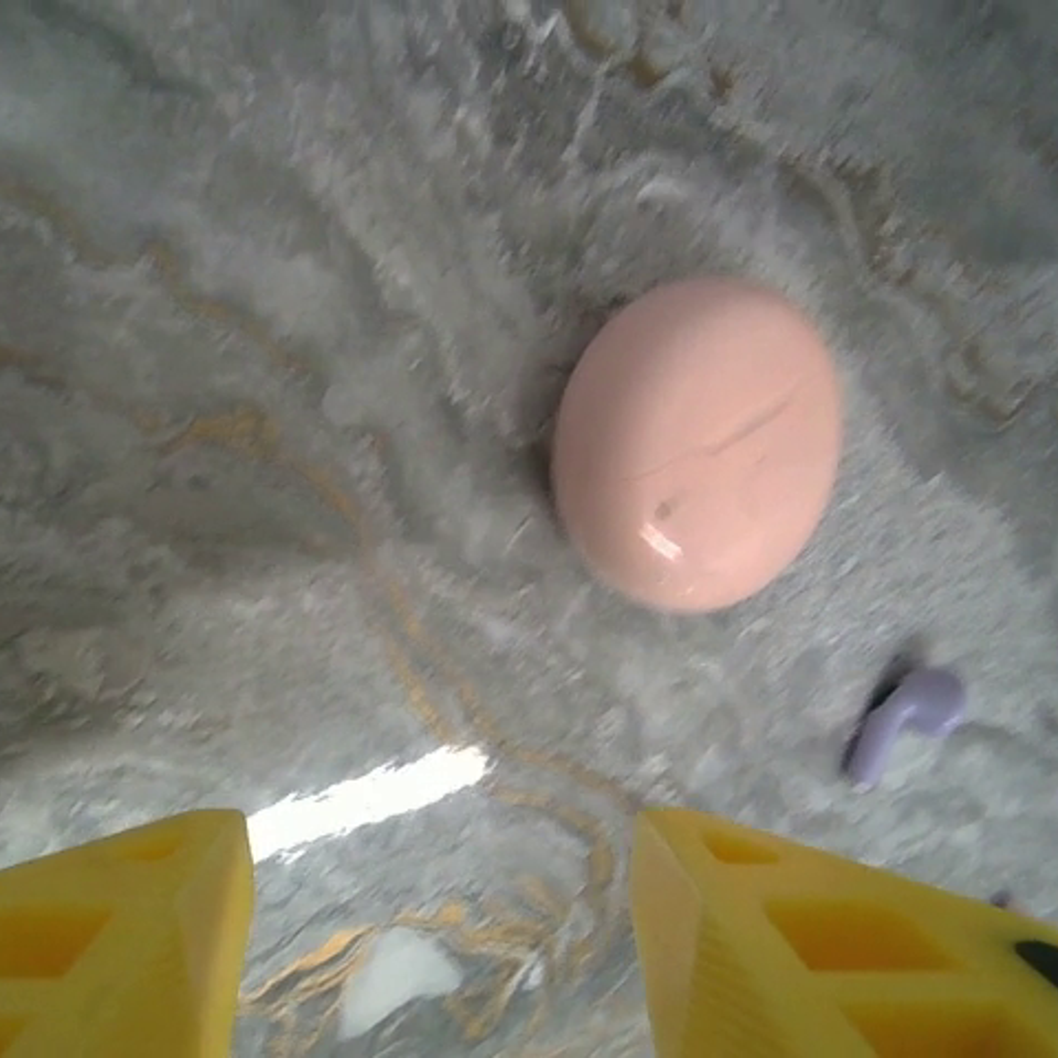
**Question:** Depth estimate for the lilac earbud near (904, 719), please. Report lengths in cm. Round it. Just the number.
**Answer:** 19

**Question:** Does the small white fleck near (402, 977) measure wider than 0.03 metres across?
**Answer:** No

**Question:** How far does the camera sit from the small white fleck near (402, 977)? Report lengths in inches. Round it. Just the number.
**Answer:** 6

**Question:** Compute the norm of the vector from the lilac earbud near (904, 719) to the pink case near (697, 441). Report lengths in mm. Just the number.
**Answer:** 111

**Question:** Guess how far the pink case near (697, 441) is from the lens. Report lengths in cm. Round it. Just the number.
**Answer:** 12

